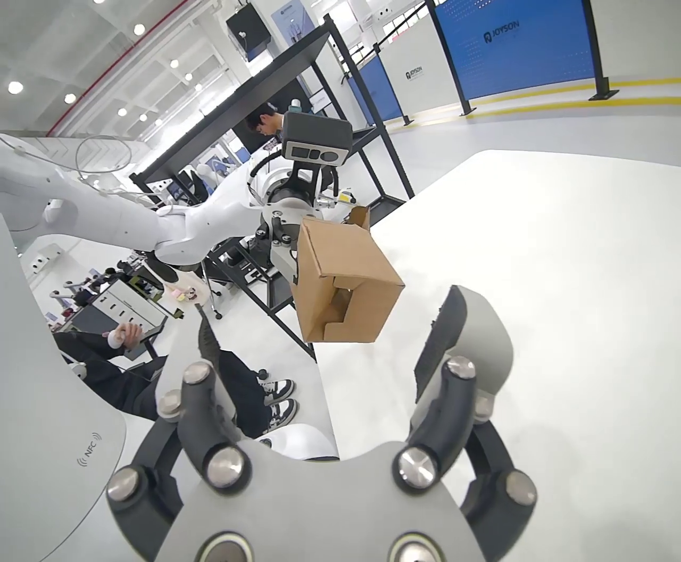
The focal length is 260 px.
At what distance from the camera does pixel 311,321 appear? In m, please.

0.213 m

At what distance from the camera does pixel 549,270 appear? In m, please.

0.307 m

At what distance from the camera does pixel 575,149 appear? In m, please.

1.301 m

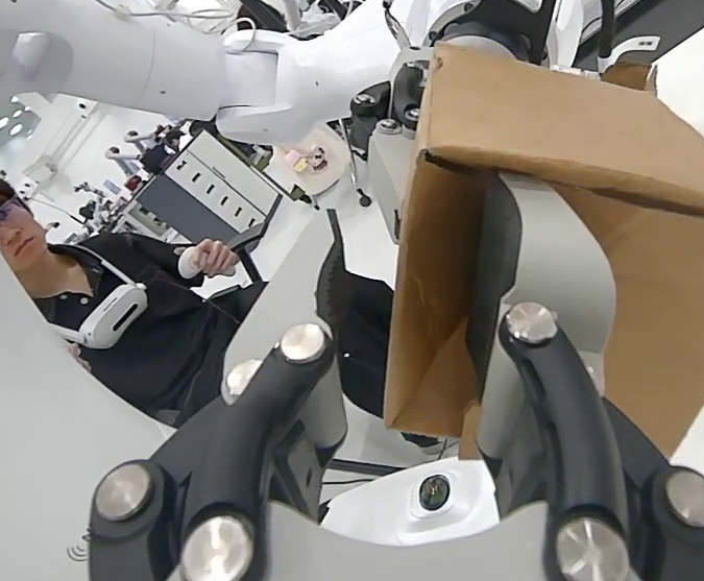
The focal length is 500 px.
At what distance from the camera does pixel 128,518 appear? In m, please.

0.076 m

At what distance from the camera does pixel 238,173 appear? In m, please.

2.294 m

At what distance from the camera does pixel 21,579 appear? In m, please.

0.315 m

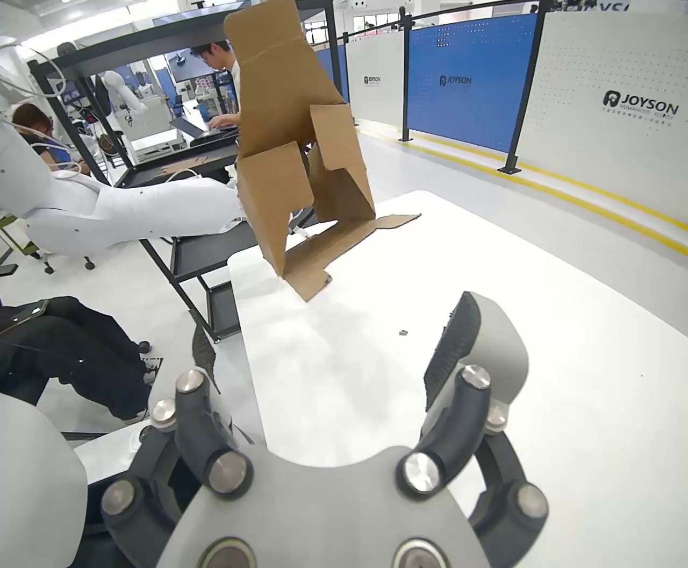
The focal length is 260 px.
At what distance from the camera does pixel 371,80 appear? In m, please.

2.939 m

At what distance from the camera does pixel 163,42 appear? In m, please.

0.645 m

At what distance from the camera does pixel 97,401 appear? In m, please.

0.806 m

